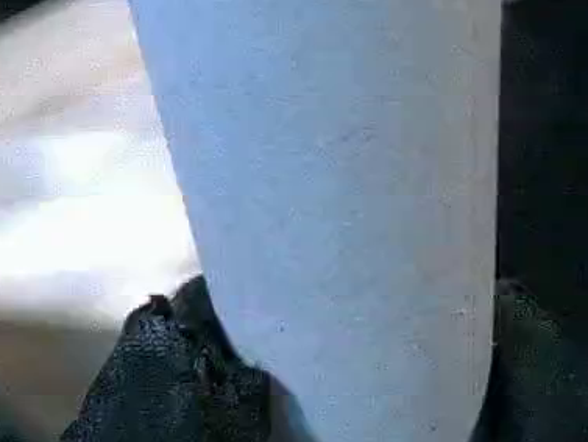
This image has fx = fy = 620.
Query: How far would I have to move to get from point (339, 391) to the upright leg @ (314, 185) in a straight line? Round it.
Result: approx. 3 cm
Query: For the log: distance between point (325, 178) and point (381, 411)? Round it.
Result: approx. 3 cm
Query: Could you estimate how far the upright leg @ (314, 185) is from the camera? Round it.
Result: approx. 7 cm
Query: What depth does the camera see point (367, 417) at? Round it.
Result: approx. 8 cm
